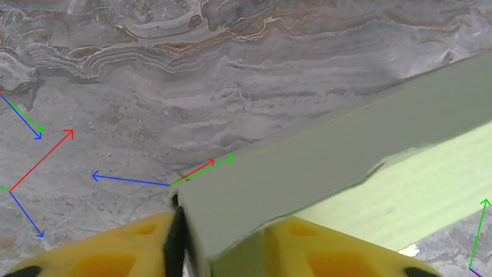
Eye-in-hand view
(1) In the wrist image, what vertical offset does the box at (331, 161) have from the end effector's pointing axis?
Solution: 1.8 cm up
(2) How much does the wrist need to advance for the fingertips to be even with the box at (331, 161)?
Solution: Approx. 0.6 cm
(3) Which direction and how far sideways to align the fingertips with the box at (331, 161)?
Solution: 2.8 cm to the right
